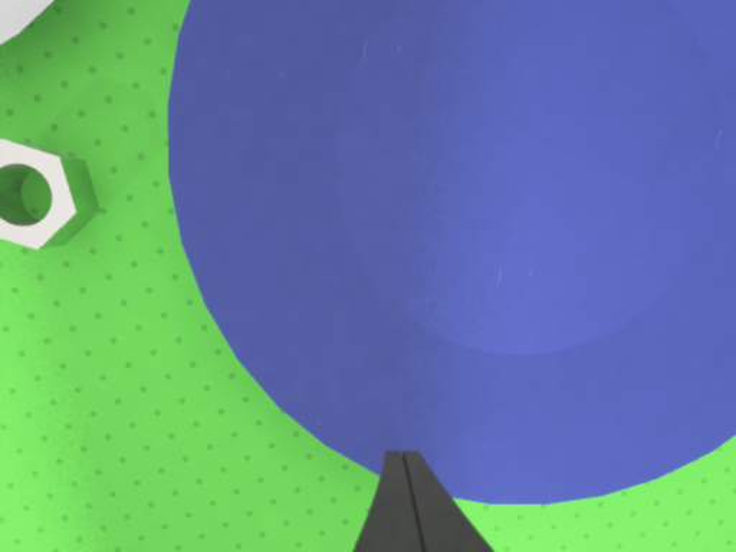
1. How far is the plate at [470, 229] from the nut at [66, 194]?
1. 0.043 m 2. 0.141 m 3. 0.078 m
2. 0.141 m
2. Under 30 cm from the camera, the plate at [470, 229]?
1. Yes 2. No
1. Yes
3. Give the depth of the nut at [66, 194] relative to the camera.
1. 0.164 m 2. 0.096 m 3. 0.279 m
1. 0.164 m
